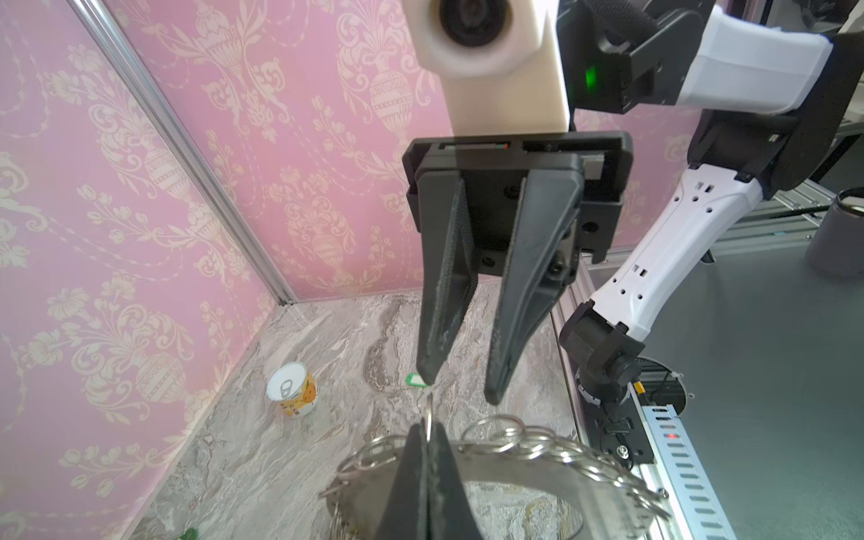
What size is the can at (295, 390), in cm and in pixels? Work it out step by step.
Real span ≈ 9.6 cm
Endpoints: (276, 371), (313, 408)
Apparent span = √((313 − 276)² + (408 − 371)²) = 52 px
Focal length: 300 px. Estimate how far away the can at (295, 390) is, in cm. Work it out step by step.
Depth = focal length × real span / apparent span = 300 × 9.6 / 52 = 55.4 cm
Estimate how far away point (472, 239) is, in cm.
15.4
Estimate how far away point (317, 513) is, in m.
0.441
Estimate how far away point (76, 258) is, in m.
0.490
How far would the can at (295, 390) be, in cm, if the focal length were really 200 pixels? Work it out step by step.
Depth = focal length × real span / apparent span = 200 × 9.6 / 52 = 36.9 cm
